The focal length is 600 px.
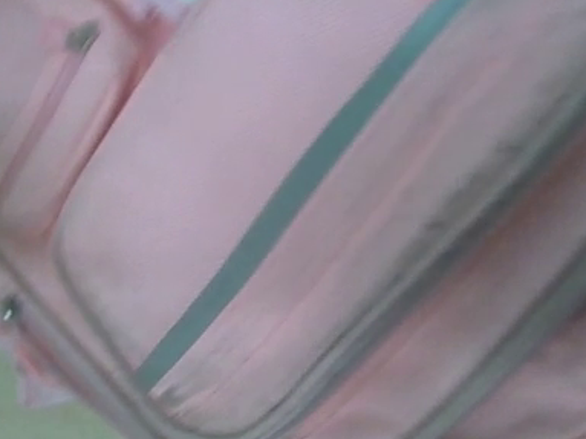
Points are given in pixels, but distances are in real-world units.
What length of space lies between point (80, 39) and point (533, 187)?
0.198 metres

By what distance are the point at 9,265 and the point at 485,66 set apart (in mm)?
232

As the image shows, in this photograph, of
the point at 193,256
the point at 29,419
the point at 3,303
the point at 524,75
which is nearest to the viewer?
the point at 524,75

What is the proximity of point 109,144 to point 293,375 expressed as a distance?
0.122m

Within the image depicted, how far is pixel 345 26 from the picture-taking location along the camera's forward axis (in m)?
0.205

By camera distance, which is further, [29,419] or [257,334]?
[29,419]

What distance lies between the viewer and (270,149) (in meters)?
0.210

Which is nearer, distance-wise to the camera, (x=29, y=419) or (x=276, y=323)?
(x=276, y=323)

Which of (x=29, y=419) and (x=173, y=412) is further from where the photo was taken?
(x=29, y=419)

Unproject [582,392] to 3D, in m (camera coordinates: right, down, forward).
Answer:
(0.086, 0.052, 0.183)

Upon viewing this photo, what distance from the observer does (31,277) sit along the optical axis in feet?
0.903

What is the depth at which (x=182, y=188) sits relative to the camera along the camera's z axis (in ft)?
0.738

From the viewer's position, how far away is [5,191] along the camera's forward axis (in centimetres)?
28.8

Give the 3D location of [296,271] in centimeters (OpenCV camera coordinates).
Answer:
(0.1, 1.7, 20.0)

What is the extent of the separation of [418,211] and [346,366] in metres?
0.055

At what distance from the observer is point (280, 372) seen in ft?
0.644

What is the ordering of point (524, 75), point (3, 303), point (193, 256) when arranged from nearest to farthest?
1. point (524, 75)
2. point (193, 256)
3. point (3, 303)

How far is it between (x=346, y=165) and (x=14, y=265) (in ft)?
0.602

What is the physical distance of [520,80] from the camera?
18.1cm

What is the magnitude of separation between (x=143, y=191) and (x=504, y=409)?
0.150 metres

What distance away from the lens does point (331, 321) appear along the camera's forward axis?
0.640 ft

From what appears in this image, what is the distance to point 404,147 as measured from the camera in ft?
0.618

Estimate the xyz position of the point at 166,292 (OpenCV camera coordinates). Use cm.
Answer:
(-4.8, 2.8, 22.5)
